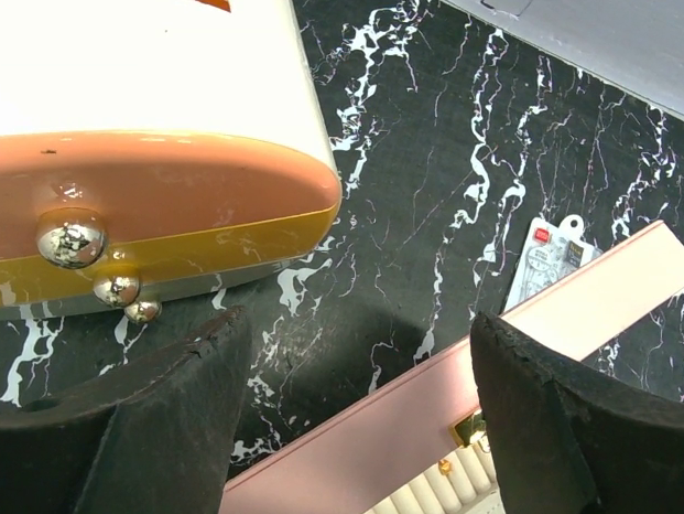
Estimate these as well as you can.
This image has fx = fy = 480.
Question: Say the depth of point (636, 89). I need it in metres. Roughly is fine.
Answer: 0.54 m

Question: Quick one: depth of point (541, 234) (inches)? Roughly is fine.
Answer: 18 in

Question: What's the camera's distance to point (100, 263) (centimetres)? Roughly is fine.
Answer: 23 cm

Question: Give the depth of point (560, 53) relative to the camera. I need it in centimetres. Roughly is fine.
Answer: 52 cm

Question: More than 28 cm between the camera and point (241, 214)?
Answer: No

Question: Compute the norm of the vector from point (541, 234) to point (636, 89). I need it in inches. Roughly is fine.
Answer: 10 in

